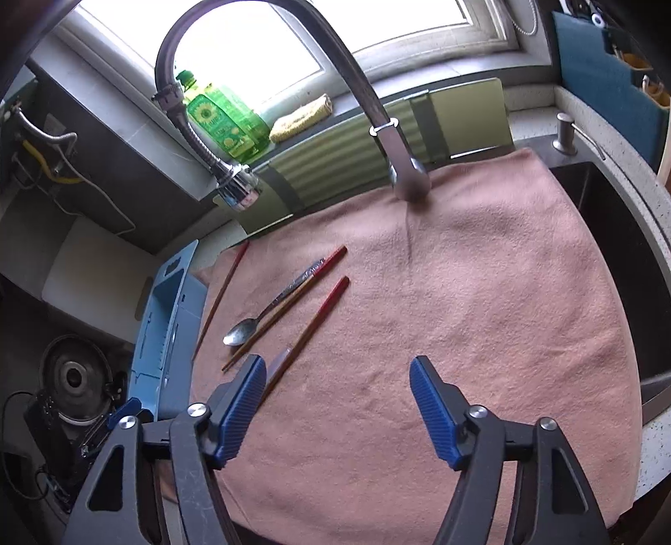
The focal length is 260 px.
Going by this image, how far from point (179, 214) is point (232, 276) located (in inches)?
12.37

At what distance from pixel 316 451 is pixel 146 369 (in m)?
0.423

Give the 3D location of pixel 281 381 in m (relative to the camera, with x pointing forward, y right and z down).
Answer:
(0.256, -0.058, 0.094)

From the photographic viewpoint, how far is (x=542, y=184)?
19.3 cm

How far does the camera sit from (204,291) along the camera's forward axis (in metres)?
0.431

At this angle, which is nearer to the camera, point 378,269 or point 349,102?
point 378,269

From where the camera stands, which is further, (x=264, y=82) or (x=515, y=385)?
(x=264, y=82)

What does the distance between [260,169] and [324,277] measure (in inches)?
8.16

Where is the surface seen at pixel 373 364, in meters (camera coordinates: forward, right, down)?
(0.216, 0.031, 0.063)

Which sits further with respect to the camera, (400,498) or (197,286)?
(197,286)

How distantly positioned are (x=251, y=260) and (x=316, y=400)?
0.248 meters

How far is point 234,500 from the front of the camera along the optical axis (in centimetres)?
21.7

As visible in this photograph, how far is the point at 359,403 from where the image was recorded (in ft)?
0.676

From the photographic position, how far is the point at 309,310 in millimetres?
278

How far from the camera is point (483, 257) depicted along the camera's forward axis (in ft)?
0.670

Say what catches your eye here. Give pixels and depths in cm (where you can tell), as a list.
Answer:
- chopsticks (323, 310): 26.2 cm
- open sink (608, 260)

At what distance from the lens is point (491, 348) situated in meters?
0.171

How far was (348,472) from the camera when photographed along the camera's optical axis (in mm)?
180
